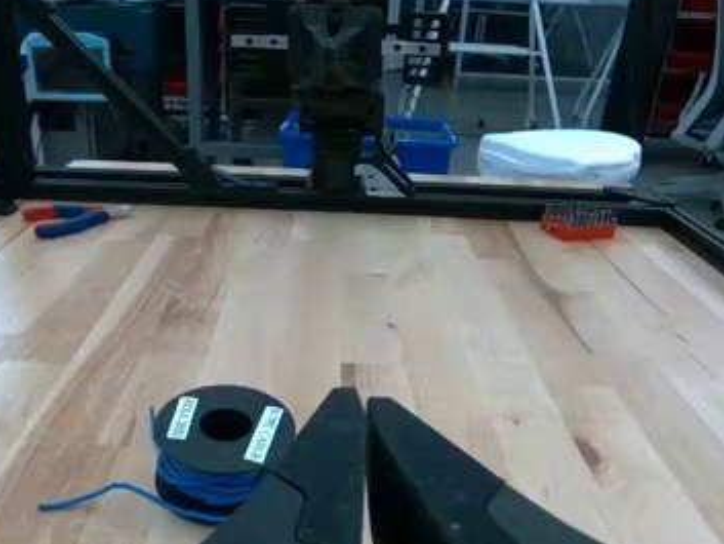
Operator: Relative to the hand, does the black spool at column 220, row 413 fall on the left or right?
Robot: left
Operator: How far forward must the end effector still travel before its fingertips draw level with the black spool at column 220, row 413? I need it in millimeters. A rough figure will do.
Robot: 192 mm
